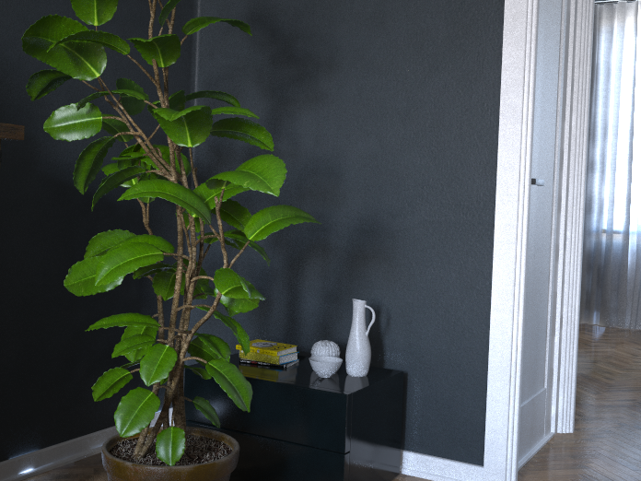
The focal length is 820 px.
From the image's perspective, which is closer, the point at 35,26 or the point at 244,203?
the point at 35,26

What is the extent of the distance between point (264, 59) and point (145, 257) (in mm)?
1510

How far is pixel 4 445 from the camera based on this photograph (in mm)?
2745

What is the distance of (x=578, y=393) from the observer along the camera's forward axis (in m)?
4.50

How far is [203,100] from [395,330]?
4.23 feet

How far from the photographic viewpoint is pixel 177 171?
2268mm

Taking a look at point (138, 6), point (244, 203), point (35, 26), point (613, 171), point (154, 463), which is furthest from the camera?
point (613, 171)

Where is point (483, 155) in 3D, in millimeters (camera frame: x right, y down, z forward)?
(580, -303, 2911)

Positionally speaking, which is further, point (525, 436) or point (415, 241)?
point (525, 436)

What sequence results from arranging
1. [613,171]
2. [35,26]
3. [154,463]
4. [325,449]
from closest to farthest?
[35,26], [154,463], [325,449], [613,171]

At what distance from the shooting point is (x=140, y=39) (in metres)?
2.03

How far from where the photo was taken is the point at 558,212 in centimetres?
358

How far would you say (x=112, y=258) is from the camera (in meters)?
2.07

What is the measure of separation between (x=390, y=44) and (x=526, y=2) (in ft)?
1.72

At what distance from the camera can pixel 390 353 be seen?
3.11m

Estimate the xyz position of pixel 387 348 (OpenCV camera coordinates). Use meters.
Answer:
(0.25, 0.41, 3.11)

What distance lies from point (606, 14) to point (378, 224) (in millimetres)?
4885

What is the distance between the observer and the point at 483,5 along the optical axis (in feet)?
9.50

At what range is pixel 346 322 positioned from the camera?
10.5 feet

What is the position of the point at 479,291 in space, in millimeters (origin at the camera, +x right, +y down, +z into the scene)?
(565, 181, 2935)

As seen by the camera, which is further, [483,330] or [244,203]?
[244,203]

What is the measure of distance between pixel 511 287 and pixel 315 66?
1157 millimetres

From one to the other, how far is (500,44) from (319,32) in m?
0.74
